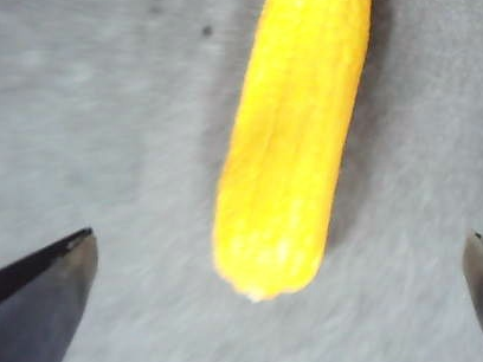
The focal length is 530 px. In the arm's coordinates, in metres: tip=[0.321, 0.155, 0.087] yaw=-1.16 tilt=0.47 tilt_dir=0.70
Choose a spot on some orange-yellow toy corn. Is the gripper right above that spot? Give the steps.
Orange-yellow toy corn: at (277, 183)
Where the gripper would land: (307, 230)
Offset right in the image ≈ -0.011 m
Offset up in the image ≈ 0.016 m
Image right, in the arm's axes = (cos(yaw), sin(yaw)) = (cos(-1.16), sin(-1.16)) = (0.399, -0.917)
Image up, in the arm's axes = (-sin(yaw), cos(yaw)) = (0.917, 0.399)
Move = offset right · image right + offset up · image up = -0.011 · (0.399, -0.917) + 0.016 · (0.917, 0.399) = (0.010, 0.016) m
Goal = tip + move = (0.321, 0.155) + (0.010, 0.016) = (0.331, 0.171) m
Length of the move = √(0.010² + 0.016²) = 0.019 m
Lined up (within 0.02 m)? 0.019 < 0.02, so yes
